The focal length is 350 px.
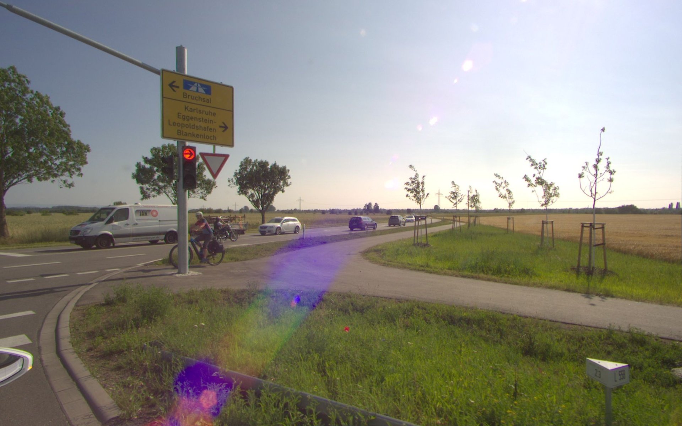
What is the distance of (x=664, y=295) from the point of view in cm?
884

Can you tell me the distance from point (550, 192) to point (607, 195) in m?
9.33

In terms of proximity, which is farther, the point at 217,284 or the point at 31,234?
the point at 31,234

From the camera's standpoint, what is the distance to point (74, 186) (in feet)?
97.9

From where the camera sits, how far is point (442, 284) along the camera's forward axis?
9.41 m

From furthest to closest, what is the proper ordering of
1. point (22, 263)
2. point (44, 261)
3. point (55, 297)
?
point (44, 261) → point (22, 263) → point (55, 297)

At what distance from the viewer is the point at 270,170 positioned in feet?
158

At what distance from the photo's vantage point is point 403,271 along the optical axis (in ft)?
38.6

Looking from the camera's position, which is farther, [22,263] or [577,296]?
[22,263]

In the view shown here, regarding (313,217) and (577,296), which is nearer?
(577,296)

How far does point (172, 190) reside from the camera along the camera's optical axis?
4008cm

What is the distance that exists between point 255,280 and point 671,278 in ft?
45.3

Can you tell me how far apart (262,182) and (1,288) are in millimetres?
40970

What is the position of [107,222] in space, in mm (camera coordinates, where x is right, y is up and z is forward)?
(-12111, -157, 18023)

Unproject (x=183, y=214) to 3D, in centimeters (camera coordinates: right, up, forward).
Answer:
(-986, 31, 2177)

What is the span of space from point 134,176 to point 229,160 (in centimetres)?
3330

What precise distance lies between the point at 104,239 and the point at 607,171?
2278cm

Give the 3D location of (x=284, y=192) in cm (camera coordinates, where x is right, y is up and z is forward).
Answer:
(-809, 374, 4961)

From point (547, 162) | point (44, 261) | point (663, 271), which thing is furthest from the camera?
point (547, 162)

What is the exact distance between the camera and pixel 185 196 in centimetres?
3913

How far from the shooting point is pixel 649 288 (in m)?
9.91

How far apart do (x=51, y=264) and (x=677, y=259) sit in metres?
25.2

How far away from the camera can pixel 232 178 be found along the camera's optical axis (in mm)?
47849
